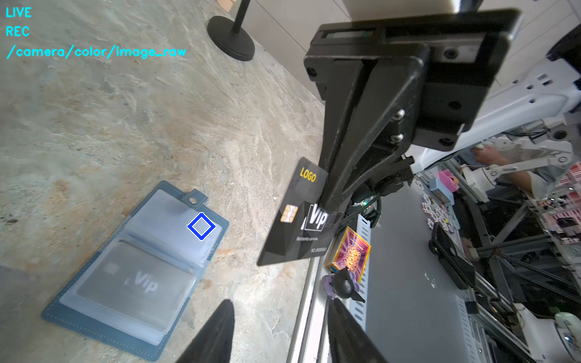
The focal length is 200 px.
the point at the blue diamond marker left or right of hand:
Left.
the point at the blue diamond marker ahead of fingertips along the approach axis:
6.4 in.
